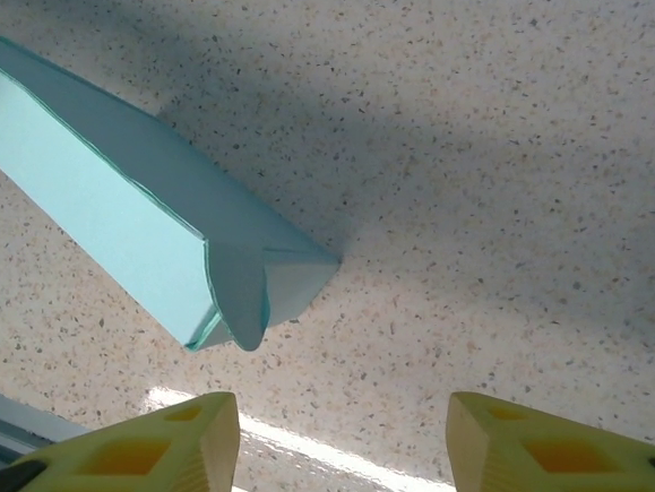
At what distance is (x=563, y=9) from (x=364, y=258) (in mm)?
173

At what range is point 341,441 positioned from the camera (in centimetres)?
23.4

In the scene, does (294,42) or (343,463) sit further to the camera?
(294,42)

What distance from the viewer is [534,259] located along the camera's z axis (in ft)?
0.737

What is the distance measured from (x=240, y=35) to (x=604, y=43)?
0.209 meters

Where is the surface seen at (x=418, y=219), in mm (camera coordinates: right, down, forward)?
(49, -14, 240)

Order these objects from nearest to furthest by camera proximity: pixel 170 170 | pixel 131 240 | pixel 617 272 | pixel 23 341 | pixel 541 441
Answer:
pixel 541 441 < pixel 131 240 < pixel 170 170 < pixel 617 272 < pixel 23 341

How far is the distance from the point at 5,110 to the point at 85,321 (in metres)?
0.147

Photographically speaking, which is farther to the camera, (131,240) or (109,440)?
(131,240)

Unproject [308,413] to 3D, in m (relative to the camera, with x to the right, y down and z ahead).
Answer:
(-0.010, 0.091, 0.240)

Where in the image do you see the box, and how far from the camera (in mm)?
(119, 189), 155 mm

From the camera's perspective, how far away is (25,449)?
0.279m

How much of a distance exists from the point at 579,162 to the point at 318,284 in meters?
0.150

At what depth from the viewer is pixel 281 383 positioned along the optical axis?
245 millimetres

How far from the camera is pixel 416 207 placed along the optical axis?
9.50 inches

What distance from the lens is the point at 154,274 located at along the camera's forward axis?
0.504 feet

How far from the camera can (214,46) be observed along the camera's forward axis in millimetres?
282

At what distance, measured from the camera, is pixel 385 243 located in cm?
24.3
